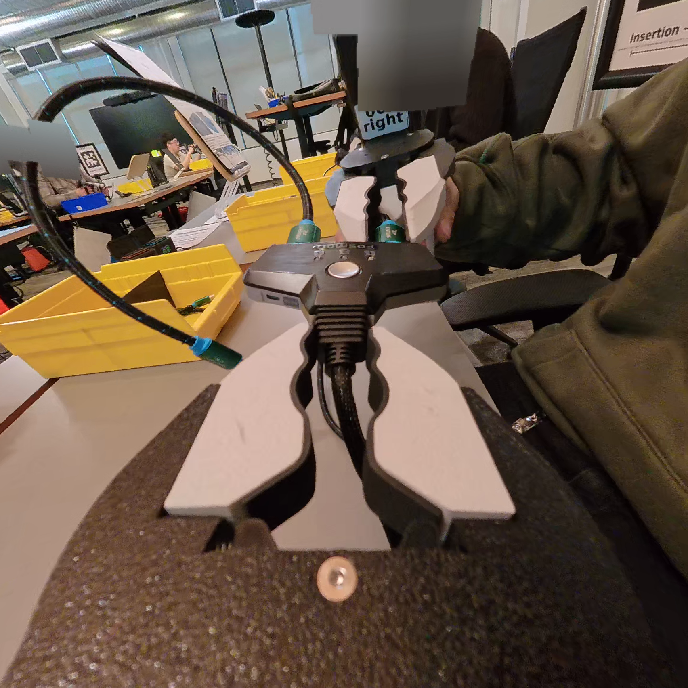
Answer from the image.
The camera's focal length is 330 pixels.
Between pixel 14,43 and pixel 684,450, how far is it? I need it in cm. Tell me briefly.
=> The straight-line distance between pixel 684,450 and pixel 14,43 is 811.7 cm.
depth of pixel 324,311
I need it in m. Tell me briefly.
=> Looking through the camera, pixel 324,311 is about 0.136 m away.
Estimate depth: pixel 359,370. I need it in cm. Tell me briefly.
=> Relative to the camera, pixel 359,370 sits at a depth of 37.8 cm.
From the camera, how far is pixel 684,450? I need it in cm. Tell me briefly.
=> Along the camera's viewing axis, pixel 684,450 is 19.1 cm out.
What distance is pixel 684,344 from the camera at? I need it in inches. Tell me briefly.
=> Pixel 684,344 has a depth from the camera of 8.5 in.
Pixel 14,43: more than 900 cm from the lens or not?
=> No
